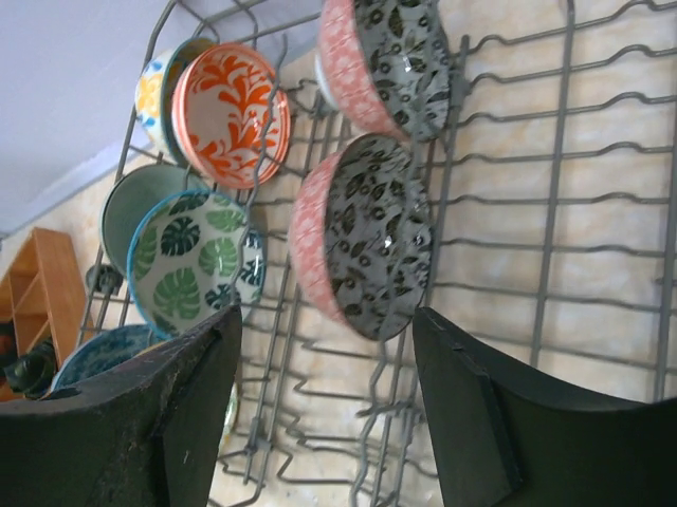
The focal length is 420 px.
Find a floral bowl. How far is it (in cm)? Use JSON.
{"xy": [349, 240], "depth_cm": 27.7}
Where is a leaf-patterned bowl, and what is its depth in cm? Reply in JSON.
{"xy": [184, 258], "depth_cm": 35.1}
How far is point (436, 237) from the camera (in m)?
0.29
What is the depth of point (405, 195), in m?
0.28
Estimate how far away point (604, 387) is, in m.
0.22
